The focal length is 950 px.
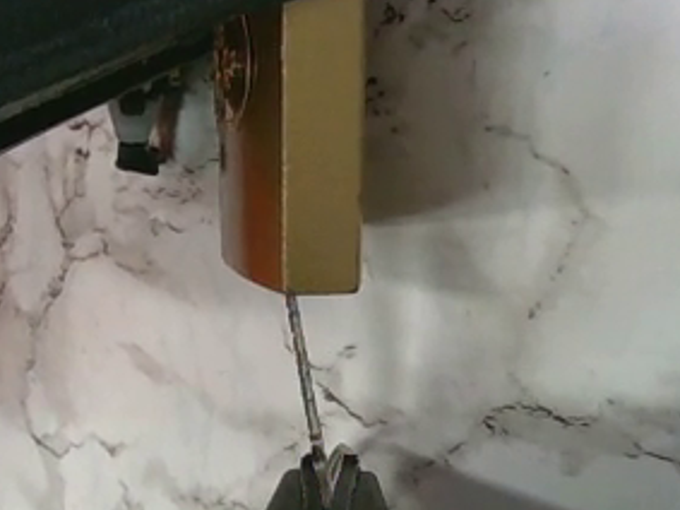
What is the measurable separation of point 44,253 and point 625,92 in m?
0.176

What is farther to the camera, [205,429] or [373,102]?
[205,429]

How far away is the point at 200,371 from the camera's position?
20.0 centimetres

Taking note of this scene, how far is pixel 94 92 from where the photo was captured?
162 mm

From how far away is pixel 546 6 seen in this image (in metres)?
0.132

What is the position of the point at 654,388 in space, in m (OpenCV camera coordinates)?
(0.041, 0.017, 0.119)

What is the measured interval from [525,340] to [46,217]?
0.159 meters

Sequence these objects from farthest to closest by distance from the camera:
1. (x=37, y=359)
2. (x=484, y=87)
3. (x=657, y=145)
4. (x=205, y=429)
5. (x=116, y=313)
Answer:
(x=37, y=359)
(x=116, y=313)
(x=205, y=429)
(x=484, y=87)
(x=657, y=145)

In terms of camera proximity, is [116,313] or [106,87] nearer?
[106,87]

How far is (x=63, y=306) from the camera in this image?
0.248 meters

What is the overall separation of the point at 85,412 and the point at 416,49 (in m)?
0.141

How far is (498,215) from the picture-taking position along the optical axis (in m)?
0.138

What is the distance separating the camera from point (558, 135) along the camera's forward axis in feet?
0.428

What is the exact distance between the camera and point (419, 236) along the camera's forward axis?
0.494ft

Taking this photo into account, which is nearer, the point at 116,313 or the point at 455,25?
the point at 455,25

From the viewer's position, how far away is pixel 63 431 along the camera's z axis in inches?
9.94

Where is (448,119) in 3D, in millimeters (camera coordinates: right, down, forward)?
(16, -20, 145)

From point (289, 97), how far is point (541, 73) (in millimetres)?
46

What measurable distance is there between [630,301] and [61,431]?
0.586ft

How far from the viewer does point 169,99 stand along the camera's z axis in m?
0.195

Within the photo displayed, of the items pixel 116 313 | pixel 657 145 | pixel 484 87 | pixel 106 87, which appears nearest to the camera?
pixel 657 145

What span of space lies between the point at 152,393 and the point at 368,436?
73 mm

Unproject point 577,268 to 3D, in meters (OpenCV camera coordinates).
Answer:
(0.032, 0.002, 0.128)
